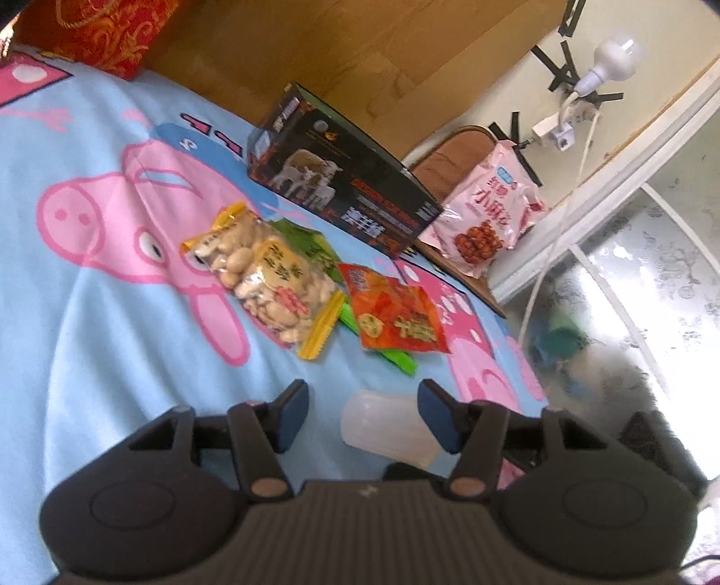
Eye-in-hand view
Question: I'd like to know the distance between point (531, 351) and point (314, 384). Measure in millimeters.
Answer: It's about 708 mm.

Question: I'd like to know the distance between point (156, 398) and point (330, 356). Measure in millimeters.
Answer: It's about 107 mm.

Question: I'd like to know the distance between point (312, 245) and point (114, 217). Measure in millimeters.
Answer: It's about 135 mm.

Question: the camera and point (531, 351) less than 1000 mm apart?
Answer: yes

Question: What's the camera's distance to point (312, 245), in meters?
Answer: 0.231 m from the camera.

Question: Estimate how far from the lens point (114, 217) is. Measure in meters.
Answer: That's 0.129 m.

